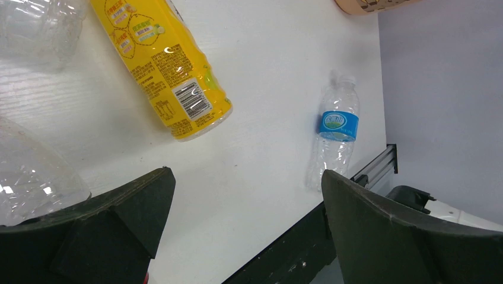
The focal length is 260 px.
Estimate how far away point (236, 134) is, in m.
0.345
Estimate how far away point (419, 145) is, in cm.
72.7
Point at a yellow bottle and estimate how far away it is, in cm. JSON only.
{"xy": [165, 60], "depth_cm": 20.8}
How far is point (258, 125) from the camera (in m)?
0.372
